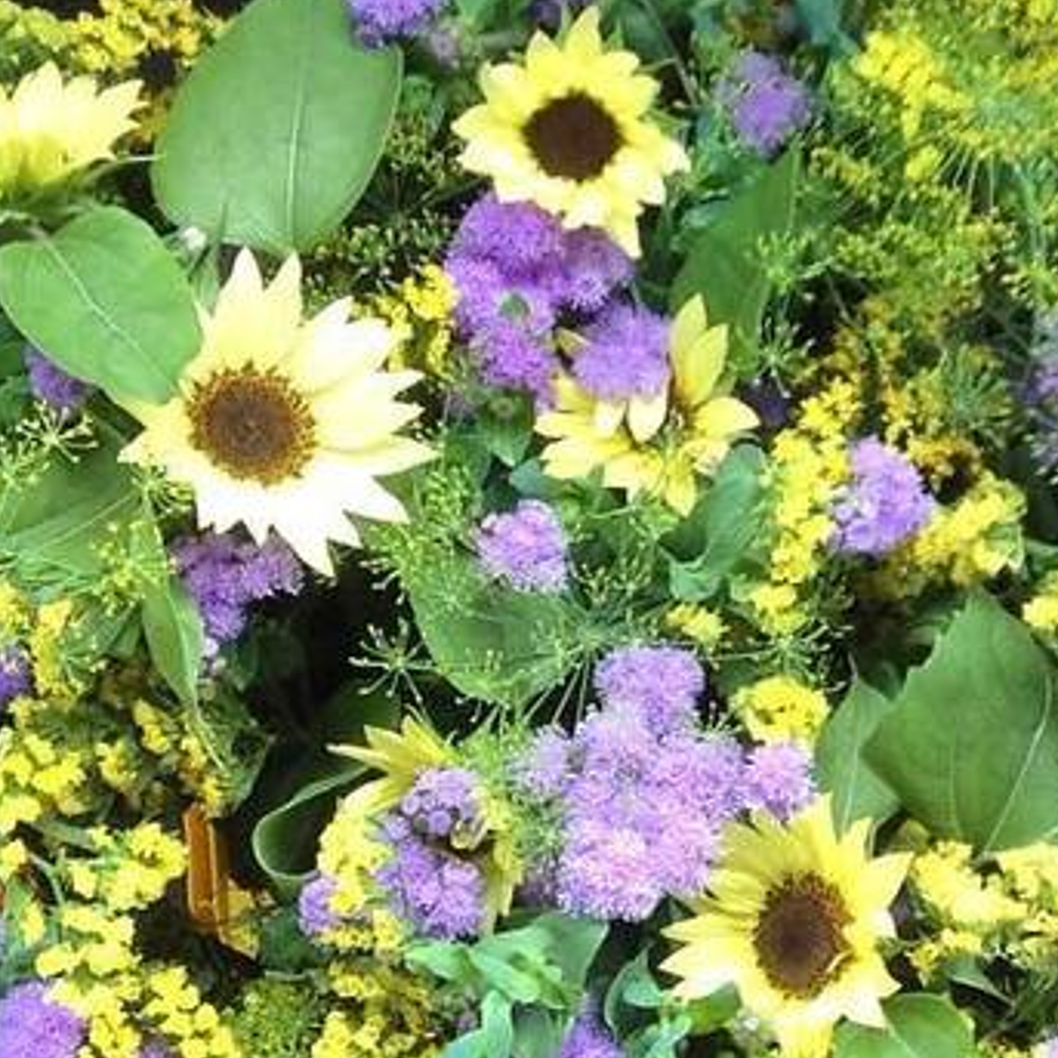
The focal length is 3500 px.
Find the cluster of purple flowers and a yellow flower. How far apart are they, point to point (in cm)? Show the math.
Cluster of purple flowers: at (652, 788), depth: about 93.8 cm
Yellow flower: at (285, 417), depth: about 96.3 cm
Gap across the image: about 14.2 cm
Depth gap = 96.3 - 93.8 = 2.5 cm
Straight-line distance = sqrt(gap across the image^2 + depth gap^2) = sqrt(14.2^2 + 2.5^2) = 14.4 cm
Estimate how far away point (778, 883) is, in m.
0.964
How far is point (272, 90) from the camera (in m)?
1.002
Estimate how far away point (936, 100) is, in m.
0.997
